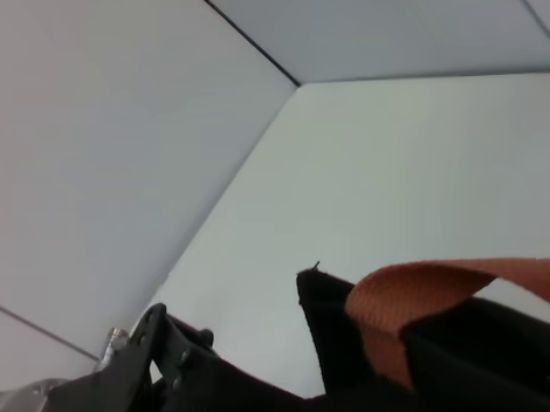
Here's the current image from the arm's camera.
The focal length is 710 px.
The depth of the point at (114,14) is 0.758 meters.
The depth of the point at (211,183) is 0.846 meters.
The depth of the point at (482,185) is 0.524 meters.
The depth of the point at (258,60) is 0.844 meters.
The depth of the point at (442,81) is 0.644 meters.
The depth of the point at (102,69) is 0.763 meters.
